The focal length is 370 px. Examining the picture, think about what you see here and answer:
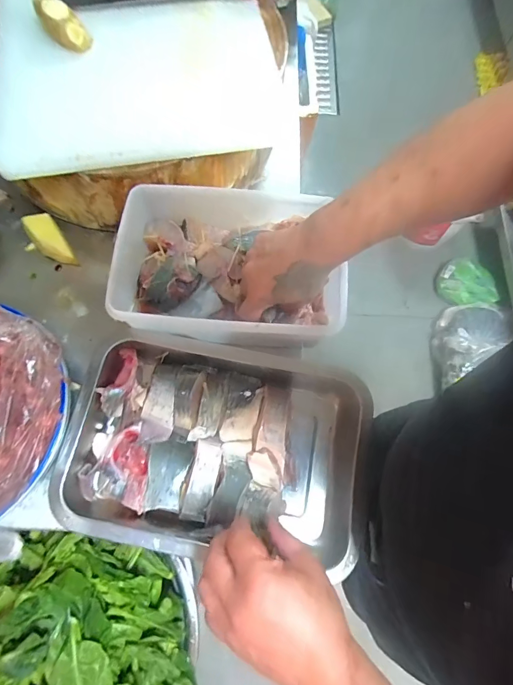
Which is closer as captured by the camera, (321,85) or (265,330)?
(265,330)

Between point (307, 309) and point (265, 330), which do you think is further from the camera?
point (307, 309)

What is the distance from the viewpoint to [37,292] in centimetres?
49.5

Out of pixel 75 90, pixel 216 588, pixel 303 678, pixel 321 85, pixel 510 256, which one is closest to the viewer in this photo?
pixel 303 678

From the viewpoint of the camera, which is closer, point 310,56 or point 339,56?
point 310,56

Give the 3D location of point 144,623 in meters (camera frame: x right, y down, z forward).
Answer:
(-0.161, 0.402, 0.521)

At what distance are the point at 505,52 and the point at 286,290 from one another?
1648mm

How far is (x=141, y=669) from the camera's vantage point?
50.9cm

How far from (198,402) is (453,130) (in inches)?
13.65

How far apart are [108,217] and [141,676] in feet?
2.046

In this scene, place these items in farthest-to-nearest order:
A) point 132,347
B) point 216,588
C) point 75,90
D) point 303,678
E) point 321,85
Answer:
point 321,85
point 75,90
point 132,347
point 216,588
point 303,678

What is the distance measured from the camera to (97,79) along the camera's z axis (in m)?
0.556

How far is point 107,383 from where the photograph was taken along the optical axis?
40.7 cm

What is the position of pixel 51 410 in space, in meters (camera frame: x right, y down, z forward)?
(-0.205, 0.068, 0.360)

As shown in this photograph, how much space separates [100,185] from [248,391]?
0.950ft

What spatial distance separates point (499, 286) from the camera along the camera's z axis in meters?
1.258

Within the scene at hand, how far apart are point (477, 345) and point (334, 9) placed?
4.410 feet

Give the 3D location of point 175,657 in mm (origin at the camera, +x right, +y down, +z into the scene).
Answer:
(-119, 463, 537)

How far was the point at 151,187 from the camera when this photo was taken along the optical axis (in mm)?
414

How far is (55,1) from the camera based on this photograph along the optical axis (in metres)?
0.395

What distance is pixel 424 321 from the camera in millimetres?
1300

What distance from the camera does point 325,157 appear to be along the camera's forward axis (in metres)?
1.581

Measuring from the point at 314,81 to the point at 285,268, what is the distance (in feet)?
4.476
